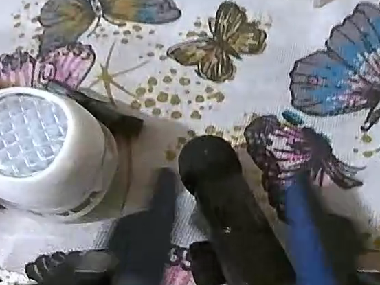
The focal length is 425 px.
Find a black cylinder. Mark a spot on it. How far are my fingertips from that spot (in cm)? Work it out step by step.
Where the fingertips would meet: pixel (234, 196), depth ≈ 12.9 cm
Black cylinder: pixel (235, 222), depth ≈ 10.7 cm
Forward = object depth - fingertip depth = 10.7 - 12.9 = -2.2 cm
Right of the fingertips ≈ 0.0 cm
Down from the fingertips ≈ 0.1 cm
Straight-line distance = √(forward² + right² + down²) = √((-2.2)² + 0.0² + 0.1²) = 2.2 cm
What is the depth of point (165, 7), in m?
0.203
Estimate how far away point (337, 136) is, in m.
0.146
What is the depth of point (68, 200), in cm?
11.8
